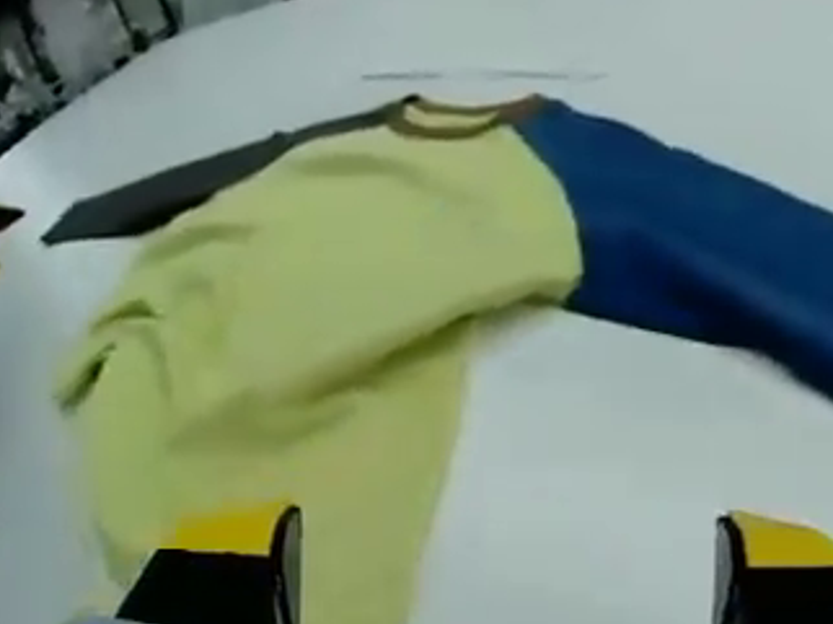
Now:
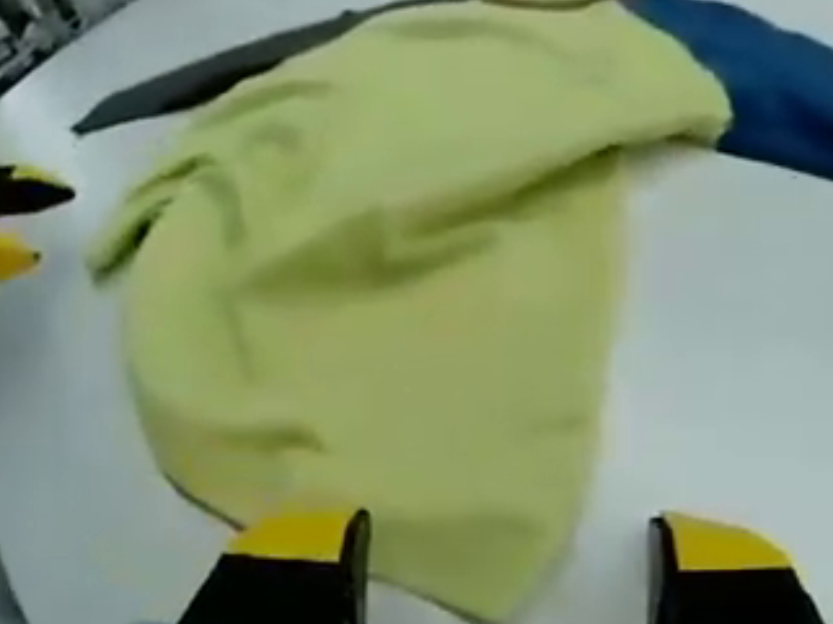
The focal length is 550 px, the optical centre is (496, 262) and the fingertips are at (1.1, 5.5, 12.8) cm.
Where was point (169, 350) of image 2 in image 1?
[116, 492]
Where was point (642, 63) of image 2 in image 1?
[512, 209]
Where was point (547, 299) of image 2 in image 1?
[390, 468]
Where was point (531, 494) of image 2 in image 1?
out of view
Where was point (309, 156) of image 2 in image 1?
[223, 310]
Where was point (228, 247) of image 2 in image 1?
[160, 396]
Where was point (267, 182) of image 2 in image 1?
[189, 335]
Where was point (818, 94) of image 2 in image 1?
[678, 239]
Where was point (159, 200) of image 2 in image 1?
[106, 344]
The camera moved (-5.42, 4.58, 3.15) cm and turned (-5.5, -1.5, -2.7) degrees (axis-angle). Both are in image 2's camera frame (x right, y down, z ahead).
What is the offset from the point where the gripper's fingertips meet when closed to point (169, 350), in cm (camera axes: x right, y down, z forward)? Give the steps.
Match in image 1: (116, 492)
Lens distortion: too large to triangulate
Estimated depth ≈ 17.3 cm
Right of the camera ≈ -11.9 cm
Down from the camera ≈ 3.2 cm
From the fingertips = (right, down, depth) − fingertips = (-11.9, 3.2, 17.3) − (1.1, 5.5, 12.8) = (-13.0, -2.3, 4.5) cm
Would closing now pinch that exact spot? no
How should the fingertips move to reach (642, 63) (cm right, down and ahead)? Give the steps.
Match in image 1: (512, 209)
Lens distortion: too large to triangulate
Estimated depth ≈ 26.0 cm
Right of the camera ≈ 7.4 cm
Down from the camera ≈ -10.2 cm
From the fingertips = (right, down, depth) − fingertips = (7.4, -10.2, 26.0) − (1.1, 5.5, 12.8) = (6.3, -15.7, 13.2) cm
Would closing now pinch that exact spot? no
